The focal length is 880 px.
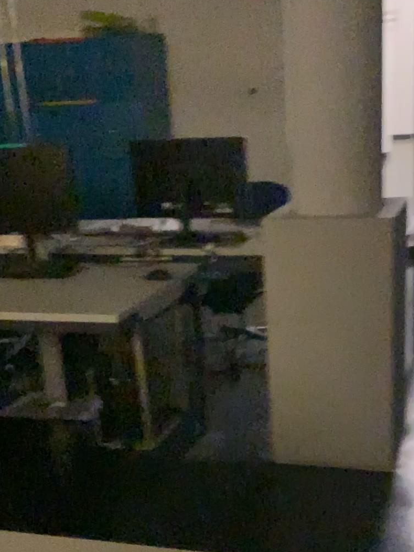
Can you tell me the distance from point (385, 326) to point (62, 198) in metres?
1.39

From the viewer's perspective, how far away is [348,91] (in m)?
3.16

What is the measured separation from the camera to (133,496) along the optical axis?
320cm

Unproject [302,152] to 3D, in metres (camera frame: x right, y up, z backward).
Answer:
(0.34, 0.43, -3.18)

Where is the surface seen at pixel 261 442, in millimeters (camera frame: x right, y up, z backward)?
(221, -680, -3570)

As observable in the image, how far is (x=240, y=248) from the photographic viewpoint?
12.9 ft

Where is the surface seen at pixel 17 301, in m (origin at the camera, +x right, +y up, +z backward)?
(-0.68, -0.09, -3.16)

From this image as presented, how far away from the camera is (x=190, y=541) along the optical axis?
283 cm

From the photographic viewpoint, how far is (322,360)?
10.6 feet

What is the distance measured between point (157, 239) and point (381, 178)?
3.80ft

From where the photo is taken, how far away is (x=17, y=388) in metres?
4.34

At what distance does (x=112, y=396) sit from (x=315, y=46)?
4.76 feet

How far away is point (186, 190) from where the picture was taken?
4032mm

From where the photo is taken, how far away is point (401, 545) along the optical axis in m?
2.72

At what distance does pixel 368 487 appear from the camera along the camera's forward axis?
10.3 ft
